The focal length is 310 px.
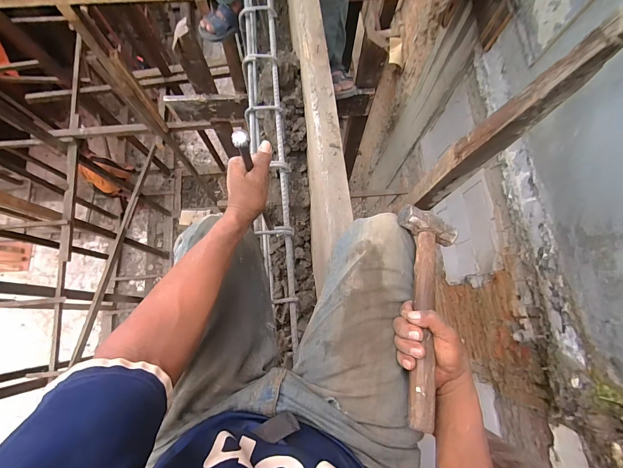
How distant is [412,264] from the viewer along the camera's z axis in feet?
1.607

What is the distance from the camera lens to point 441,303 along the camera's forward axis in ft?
7.122

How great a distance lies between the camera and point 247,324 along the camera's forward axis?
0.465 meters

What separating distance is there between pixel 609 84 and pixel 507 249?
72.2 cm

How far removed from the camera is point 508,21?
1.225 metres

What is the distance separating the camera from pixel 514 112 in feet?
1.455

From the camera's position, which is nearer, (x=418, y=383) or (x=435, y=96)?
(x=418, y=383)

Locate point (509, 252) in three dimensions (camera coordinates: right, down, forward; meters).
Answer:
(0.897, 0.083, 1.385)

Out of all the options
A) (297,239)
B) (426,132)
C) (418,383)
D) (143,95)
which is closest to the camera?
(418,383)

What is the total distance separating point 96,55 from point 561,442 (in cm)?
257.7

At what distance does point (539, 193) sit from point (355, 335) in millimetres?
1127

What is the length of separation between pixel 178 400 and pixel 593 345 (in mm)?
1225

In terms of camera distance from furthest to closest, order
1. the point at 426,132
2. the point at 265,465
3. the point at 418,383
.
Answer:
the point at 426,132, the point at 418,383, the point at 265,465

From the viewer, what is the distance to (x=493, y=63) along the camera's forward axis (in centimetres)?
135.8

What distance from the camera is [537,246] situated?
1195 millimetres

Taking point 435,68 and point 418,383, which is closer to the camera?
point 418,383

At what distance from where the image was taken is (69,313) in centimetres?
213.9

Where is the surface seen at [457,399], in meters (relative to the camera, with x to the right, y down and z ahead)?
(0.187, 0.212, 0.391)

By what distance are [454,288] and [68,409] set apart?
6.795 feet

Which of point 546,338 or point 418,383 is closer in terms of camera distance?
point 418,383

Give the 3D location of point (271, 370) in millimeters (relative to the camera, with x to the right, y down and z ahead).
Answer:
(-61, 206, 460)

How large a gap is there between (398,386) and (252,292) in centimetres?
25.6

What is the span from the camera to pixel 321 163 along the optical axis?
605 millimetres
